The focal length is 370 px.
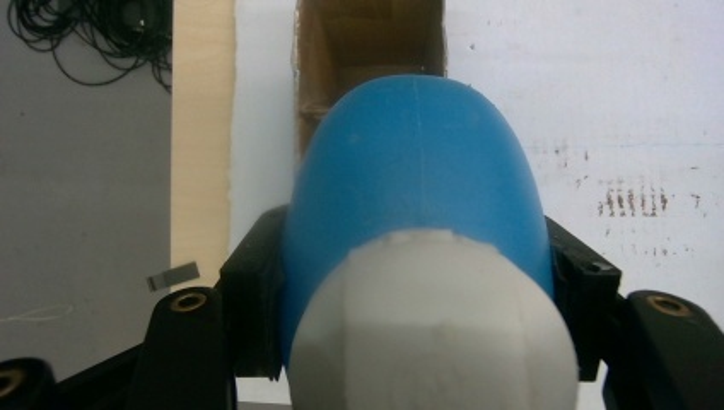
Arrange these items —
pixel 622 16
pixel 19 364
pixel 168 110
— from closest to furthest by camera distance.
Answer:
1. pixel 19 364
2. pixel 622 16
3. pixel 168 110

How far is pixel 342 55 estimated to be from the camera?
0.386 metres

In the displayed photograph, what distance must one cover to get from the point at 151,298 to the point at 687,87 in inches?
51.05

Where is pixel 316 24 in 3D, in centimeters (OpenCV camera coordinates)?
(-3.7, -14.8, 30.2)

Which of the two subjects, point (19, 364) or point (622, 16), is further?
point (622, 16)

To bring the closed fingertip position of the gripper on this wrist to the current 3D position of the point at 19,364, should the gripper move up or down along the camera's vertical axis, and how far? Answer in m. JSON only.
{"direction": "down", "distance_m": 0.017}

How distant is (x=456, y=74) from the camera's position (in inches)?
16.35

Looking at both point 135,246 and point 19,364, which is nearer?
point 19,364

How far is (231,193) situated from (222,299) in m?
0.393

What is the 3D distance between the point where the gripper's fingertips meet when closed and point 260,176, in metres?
0.351

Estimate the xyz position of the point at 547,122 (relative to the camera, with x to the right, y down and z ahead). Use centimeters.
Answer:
(20.4, -9.2, 40.7)

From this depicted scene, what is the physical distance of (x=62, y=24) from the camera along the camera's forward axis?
3.808 feet

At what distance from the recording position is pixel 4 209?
1166mm

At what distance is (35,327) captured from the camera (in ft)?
3.792

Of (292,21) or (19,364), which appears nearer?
(19,364)

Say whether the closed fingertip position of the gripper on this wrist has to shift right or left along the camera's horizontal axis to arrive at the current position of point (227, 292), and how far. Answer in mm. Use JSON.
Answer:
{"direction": "left", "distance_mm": 36}

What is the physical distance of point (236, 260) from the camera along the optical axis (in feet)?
0.250

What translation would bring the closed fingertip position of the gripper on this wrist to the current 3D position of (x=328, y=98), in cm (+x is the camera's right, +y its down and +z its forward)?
(-4.2, -11.1, 24.3)

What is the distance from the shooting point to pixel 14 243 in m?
1.161

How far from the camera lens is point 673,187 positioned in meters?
0.398

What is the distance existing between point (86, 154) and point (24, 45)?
414 mm

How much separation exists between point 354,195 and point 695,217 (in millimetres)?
484

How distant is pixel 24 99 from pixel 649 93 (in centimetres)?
160.3

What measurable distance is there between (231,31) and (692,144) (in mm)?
537

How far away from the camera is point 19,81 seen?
1.176 m

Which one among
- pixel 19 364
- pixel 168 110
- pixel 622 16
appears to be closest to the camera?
pixel 19 364

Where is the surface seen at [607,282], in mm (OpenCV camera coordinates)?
(48, 15, 72)
